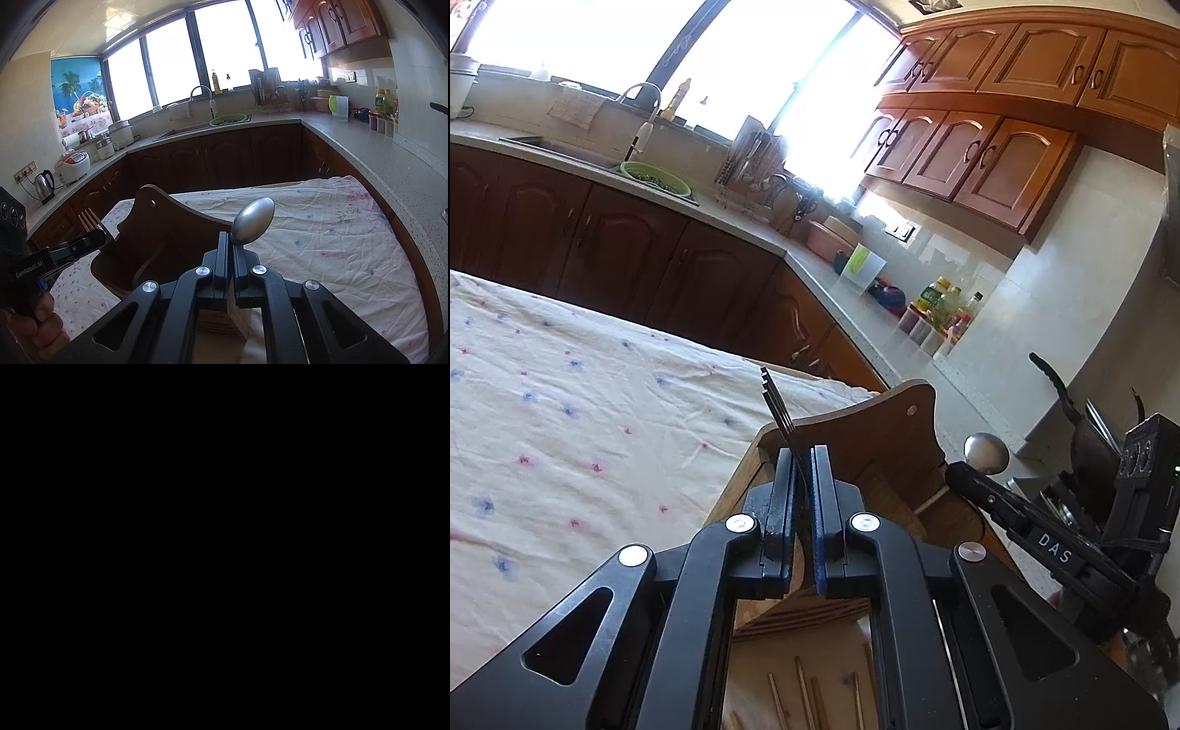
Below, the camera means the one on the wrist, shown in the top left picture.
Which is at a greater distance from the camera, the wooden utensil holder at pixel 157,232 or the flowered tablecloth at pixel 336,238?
The flowered tablecloth.
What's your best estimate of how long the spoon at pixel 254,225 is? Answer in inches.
About 1.4 inches.
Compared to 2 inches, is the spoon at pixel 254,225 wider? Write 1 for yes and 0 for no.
0
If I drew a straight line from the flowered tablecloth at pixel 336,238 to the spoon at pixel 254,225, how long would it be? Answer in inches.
About 8.7 inches.
